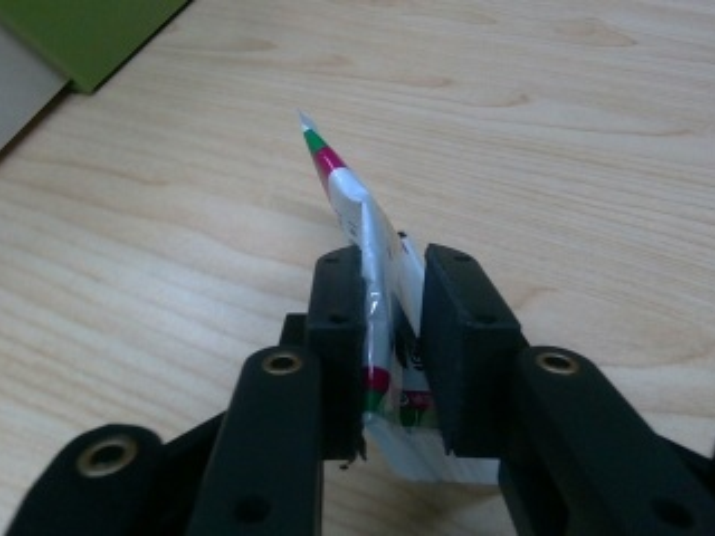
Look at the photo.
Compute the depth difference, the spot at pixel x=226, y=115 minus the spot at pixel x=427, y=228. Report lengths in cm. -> approximately 3.0 centimeters
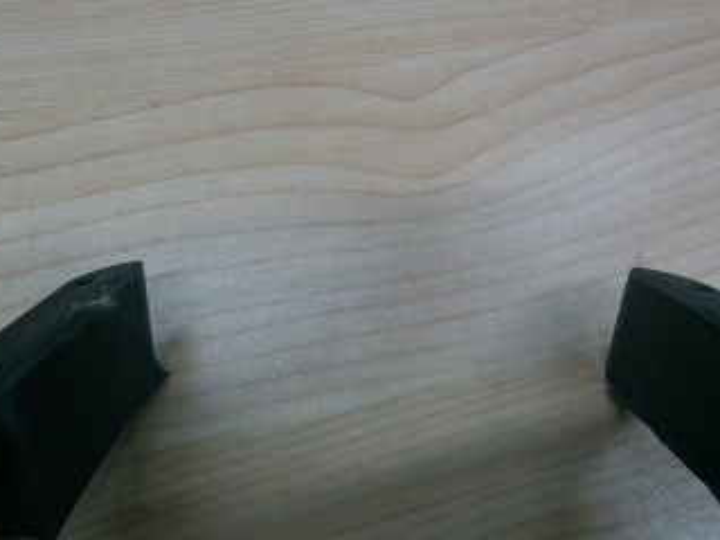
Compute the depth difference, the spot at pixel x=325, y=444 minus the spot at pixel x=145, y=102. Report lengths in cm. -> approximately -3.3 centimeters
